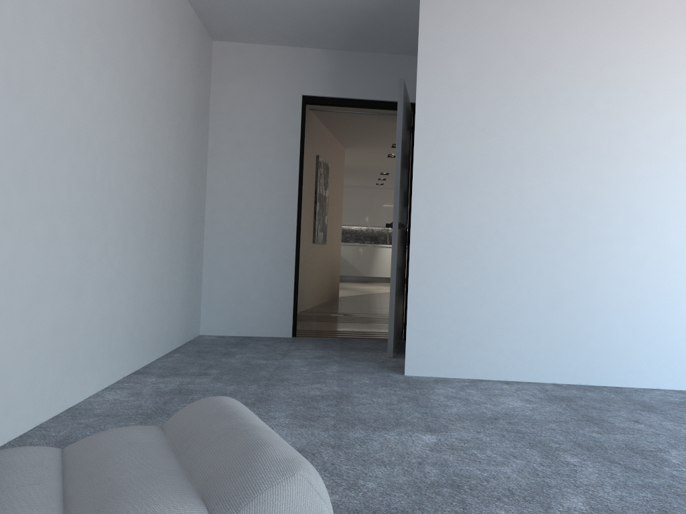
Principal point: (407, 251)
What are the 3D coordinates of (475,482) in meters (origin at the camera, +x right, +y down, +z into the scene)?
(0.23, 0.77, 1.96)

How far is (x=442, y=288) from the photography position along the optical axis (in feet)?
12.0

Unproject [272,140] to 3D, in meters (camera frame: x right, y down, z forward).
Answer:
(-1.16, -0.95, 5.05)

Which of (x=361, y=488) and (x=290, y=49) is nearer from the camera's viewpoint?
(x=361, y=488)

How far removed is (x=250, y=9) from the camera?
431cm

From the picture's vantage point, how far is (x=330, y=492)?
1.83 metres

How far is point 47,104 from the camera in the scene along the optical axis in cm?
234

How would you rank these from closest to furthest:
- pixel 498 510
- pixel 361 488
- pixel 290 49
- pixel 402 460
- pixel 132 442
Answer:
1. pixel 132 442
2. pixel 498 510
3. pixel 361 488
4. pixel 402 460
5. pixel 290 49

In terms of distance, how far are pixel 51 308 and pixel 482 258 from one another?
7.50 feet

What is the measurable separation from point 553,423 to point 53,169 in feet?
7.94

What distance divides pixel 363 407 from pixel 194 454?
182 centimetres

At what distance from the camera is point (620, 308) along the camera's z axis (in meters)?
3.60

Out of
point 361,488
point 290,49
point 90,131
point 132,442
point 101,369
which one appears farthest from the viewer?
point 290,49

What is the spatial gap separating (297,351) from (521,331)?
1718 mm

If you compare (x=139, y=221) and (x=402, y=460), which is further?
(x=139, y=221)

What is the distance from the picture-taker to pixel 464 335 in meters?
3.65

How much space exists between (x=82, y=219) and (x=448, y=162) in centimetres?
203

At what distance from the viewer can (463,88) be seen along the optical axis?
366cm

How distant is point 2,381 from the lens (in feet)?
6.92

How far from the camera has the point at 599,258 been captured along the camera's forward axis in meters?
3.61

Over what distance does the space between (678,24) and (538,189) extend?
1314mm

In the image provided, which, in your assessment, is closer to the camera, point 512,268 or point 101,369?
point 101,369

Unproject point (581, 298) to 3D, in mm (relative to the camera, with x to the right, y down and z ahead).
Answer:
(1061, 288, 3609)
